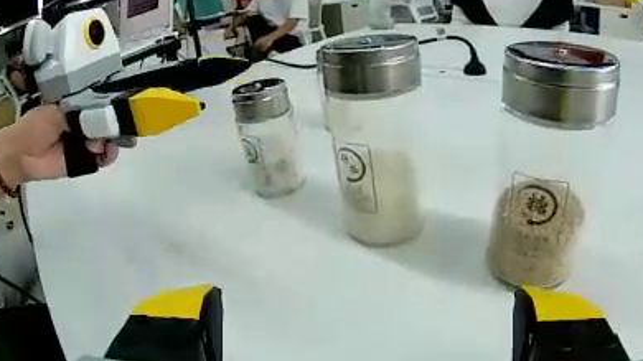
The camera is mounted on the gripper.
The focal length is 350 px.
Which way the pale-filled jar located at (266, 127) moves to reach the silver metal lid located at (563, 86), left or right in the image: right.
toward the pale-filled jar, the camera-relative depth direction for the silver metal lid: farther
